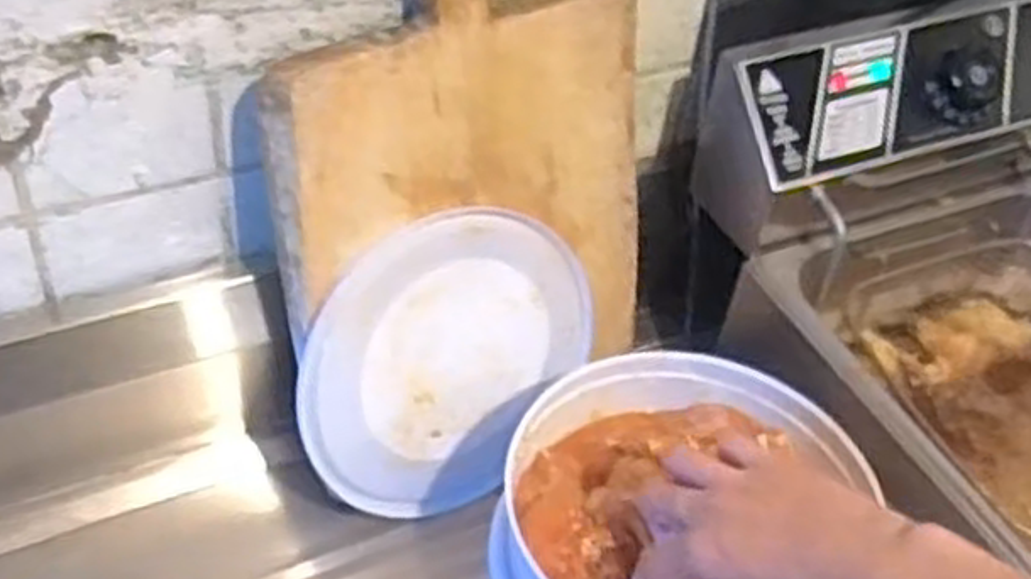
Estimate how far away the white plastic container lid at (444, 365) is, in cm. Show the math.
Endpoints: (440, 212), (440, 515)
True size: about 19.3 cm
Size in pixels = 515 - 212 = 303 px
Focal length: about 1170 px
Depth = focal length * true size / size in pixels = 1170 * 19.3 / 303 = 74.5 cm
